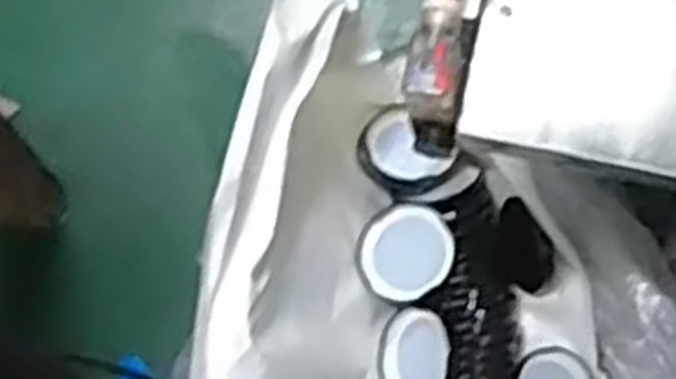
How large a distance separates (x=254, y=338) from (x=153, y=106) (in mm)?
309

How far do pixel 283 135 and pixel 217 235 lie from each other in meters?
0.074

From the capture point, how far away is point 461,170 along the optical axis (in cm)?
76.6

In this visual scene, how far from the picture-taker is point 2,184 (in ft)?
2.445

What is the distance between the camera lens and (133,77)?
2.917 feet

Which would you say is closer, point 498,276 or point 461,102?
point 461,102

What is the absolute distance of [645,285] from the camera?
684 millimetres

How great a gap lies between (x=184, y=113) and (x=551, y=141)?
0.432 m

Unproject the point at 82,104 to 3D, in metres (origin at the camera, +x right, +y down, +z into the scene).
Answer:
(-0.192, -0.064, 0.881)

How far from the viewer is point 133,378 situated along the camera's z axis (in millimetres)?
754

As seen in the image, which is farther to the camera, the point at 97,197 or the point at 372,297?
the point at 97,197

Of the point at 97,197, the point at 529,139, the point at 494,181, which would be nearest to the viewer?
the point at 529,139

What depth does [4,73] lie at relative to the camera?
88.6cm

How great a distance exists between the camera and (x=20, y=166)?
74.8cm

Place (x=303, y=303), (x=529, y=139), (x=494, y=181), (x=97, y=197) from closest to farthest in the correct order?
(x=529, y=139)
(x=303, y=303)
(x=494, y=181)
(x=97, y=197)

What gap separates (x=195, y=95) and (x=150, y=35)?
63mm

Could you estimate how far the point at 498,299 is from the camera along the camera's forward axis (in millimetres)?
731

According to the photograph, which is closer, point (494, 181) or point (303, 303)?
point (303, 303)

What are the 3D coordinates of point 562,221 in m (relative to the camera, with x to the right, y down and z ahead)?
(0.142, 0.020, 0.711)

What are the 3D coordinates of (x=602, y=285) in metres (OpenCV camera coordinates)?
(0.169, 0.061, 0.715)

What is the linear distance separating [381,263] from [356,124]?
0.319 ft

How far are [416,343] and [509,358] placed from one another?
6.1cm

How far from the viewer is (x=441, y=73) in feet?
1.630
